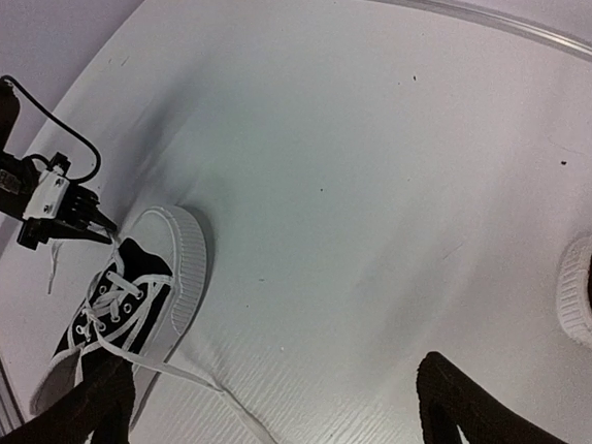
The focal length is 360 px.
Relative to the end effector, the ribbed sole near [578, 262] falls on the right.
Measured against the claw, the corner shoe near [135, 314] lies left.
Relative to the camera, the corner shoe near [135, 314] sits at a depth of 26.4 cm.
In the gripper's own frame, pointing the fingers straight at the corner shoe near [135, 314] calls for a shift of 11.7 cm left and 11.6 cm down.
